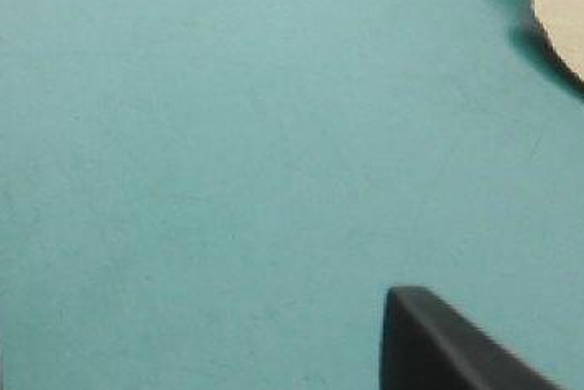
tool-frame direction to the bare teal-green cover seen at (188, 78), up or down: down
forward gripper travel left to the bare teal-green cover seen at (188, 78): 27.3 cm
